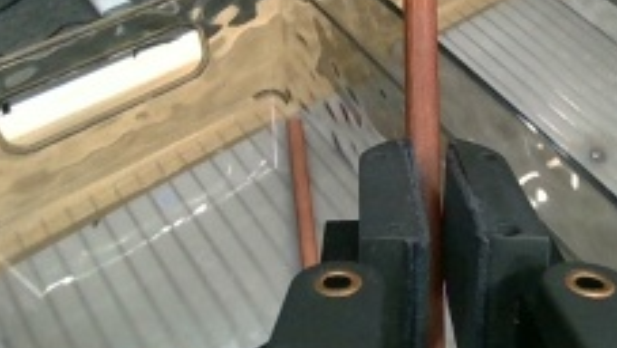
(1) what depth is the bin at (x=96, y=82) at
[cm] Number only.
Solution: 23.4
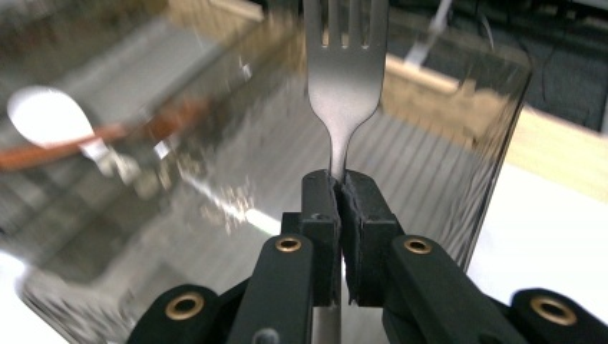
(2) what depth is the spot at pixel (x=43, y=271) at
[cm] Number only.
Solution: 19.0
